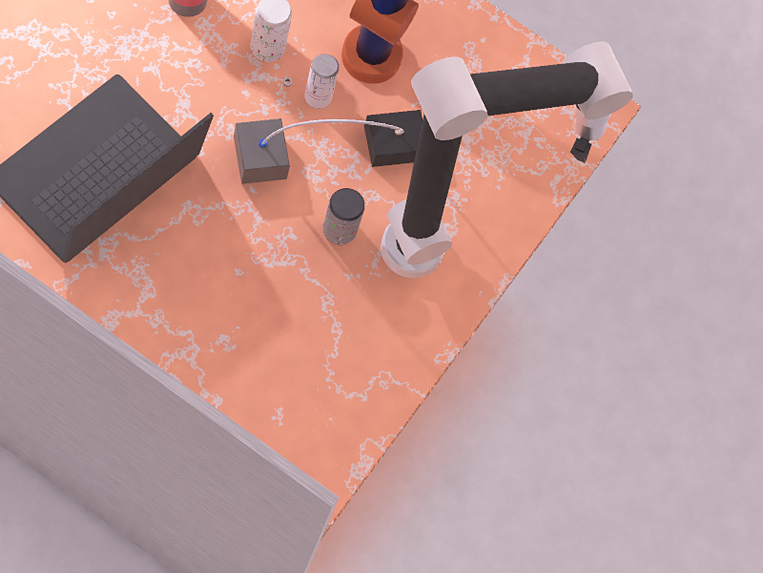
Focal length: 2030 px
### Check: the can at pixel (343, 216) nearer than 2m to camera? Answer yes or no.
no

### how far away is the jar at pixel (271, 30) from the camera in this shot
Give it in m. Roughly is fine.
3.8m from the camera.

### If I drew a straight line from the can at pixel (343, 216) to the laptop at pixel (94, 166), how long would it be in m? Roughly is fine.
They're about 0.5m apart.

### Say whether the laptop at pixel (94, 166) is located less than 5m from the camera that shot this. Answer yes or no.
yes

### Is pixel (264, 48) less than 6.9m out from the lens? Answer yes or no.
yes

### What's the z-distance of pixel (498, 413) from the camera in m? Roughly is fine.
Roughly 4.5m.

